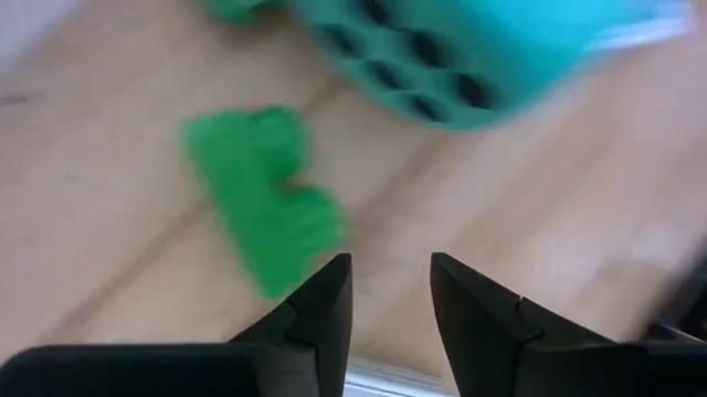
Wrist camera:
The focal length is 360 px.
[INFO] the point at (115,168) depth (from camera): 133 mm.
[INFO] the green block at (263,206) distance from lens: 131 mm.
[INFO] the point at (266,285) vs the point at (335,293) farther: The point at (266,285).
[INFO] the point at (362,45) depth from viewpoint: 113 mm.
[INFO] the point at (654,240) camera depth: 227 mm.
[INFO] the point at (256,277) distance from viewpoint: 135 mm.
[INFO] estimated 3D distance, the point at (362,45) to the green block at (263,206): 65 mm.
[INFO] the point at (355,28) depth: 108 mm.
